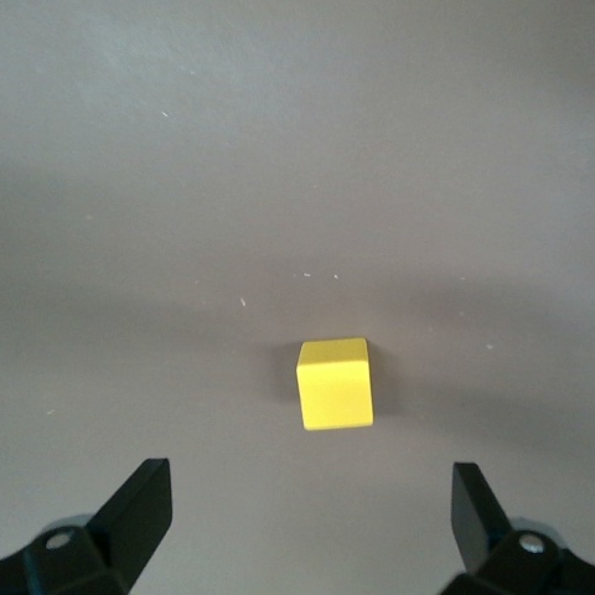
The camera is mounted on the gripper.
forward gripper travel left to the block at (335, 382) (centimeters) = 16.7
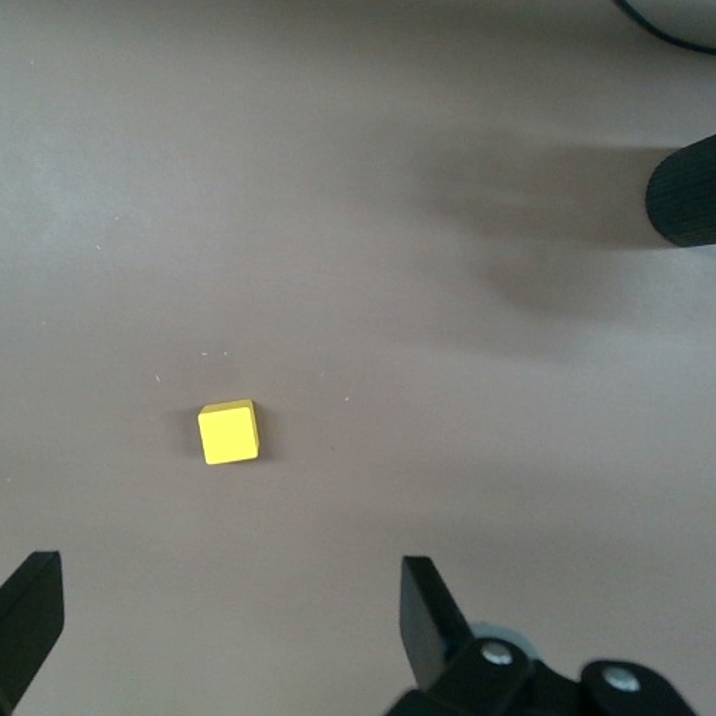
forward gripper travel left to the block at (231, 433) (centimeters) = 37.6
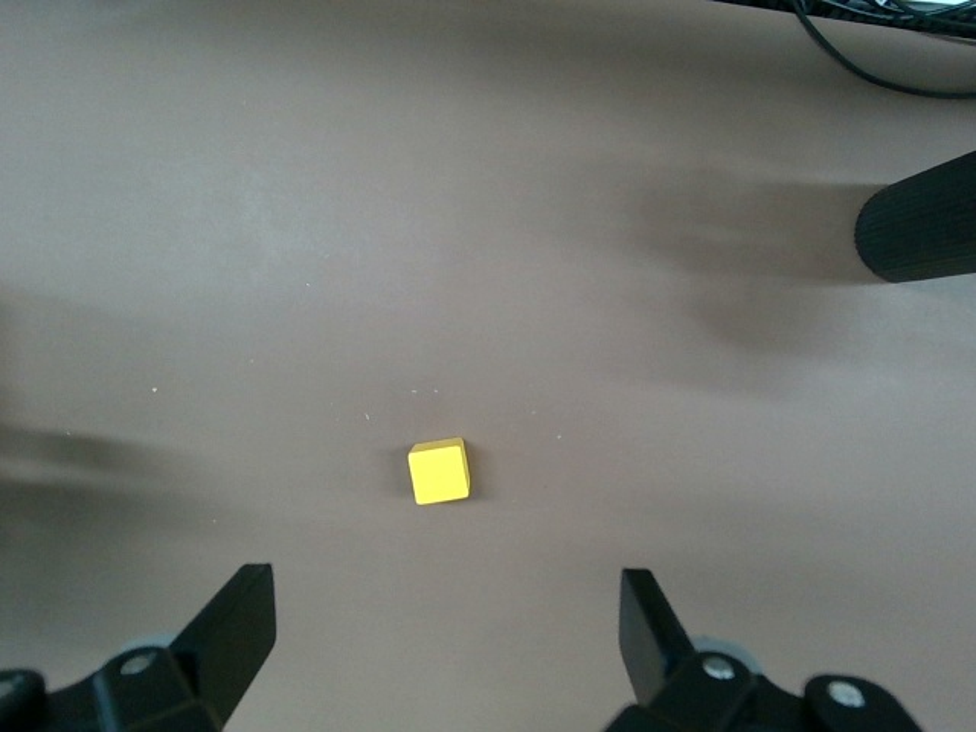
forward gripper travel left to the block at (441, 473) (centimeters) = 37.6
